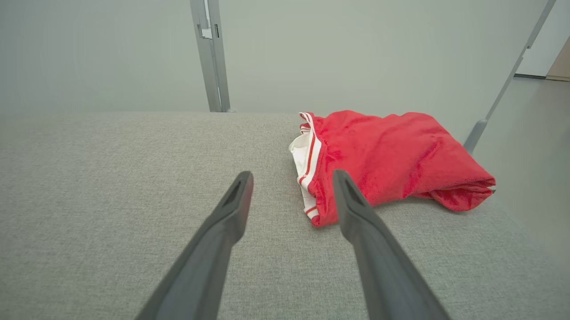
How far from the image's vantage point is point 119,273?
18.3 cm

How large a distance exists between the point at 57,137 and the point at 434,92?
3.133ft

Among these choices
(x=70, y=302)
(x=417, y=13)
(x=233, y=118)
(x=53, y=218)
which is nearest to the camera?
(x=70, y=302)

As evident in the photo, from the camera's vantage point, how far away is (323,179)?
9.08 inches

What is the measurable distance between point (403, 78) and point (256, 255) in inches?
27.64

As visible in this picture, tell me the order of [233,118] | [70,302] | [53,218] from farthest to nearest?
[233,118]
[53,218]
[70,302]

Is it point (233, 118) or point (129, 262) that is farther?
point (233, 118)

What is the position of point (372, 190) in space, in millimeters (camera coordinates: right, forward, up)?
(95, 232, -33)

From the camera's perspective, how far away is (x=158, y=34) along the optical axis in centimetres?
56.8

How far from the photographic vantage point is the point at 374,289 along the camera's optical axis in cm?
6.2

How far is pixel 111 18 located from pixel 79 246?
0.613 meters

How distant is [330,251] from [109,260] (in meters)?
0.202

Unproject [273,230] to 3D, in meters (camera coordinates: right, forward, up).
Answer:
(-0.011, 0.224, -0.073)

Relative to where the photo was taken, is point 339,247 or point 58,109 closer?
point 339,247

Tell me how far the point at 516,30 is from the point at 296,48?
0.648 metres

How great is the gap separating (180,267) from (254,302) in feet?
0.462

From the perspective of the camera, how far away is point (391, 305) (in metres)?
0.055

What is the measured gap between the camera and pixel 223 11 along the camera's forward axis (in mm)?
549

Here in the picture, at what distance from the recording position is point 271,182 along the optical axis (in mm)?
275

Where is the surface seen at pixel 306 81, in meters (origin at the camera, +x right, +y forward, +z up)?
(0.070, 0.664, 0.238)

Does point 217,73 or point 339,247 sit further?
point 217,73

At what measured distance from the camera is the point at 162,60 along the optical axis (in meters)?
0.611

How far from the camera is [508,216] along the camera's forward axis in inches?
10.23
